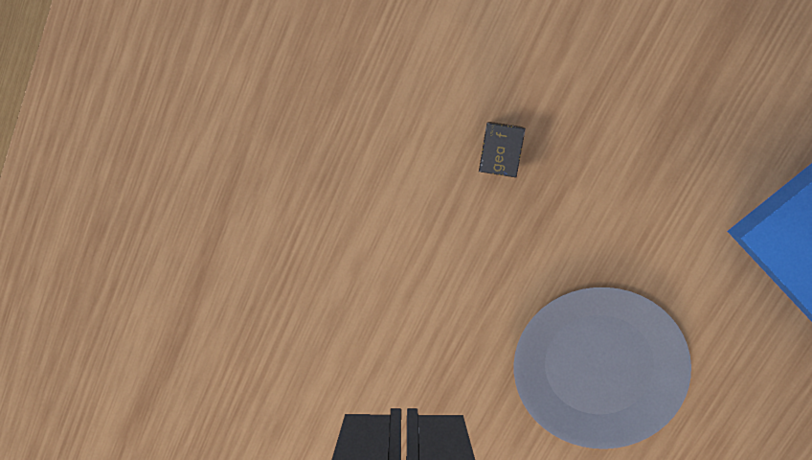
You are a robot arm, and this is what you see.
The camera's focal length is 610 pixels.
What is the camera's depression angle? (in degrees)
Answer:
76
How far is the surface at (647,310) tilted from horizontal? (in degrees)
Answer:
22
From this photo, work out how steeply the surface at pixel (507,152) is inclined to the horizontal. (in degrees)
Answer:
0
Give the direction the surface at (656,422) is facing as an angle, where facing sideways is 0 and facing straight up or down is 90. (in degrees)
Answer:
69
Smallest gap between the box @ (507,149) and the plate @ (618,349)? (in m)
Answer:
0.109
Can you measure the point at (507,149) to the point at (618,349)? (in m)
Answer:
0.207
